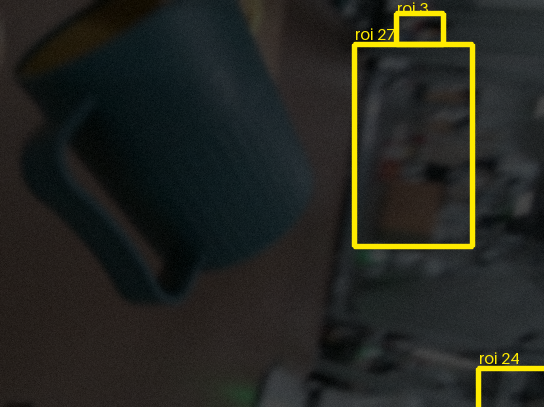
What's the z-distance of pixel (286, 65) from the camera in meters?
1.10
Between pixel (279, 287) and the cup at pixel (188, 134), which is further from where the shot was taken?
pixel (279, 287)
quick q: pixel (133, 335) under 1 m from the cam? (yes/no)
yes
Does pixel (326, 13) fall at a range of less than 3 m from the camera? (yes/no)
yes
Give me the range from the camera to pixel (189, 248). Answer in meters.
0.19
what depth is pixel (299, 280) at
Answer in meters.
1.58
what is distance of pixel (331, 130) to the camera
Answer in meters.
1.60
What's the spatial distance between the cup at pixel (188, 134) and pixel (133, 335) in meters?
0.58
